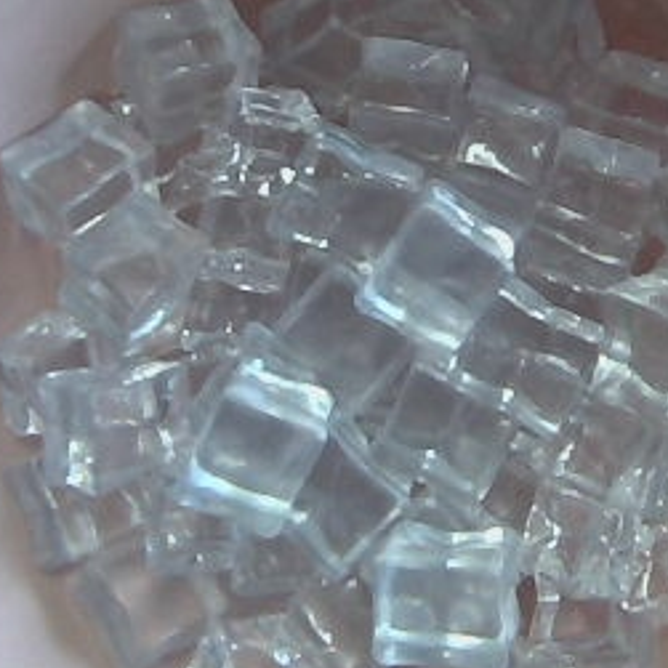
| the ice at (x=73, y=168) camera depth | 25.7cm |
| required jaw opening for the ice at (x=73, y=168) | 2.9cm |
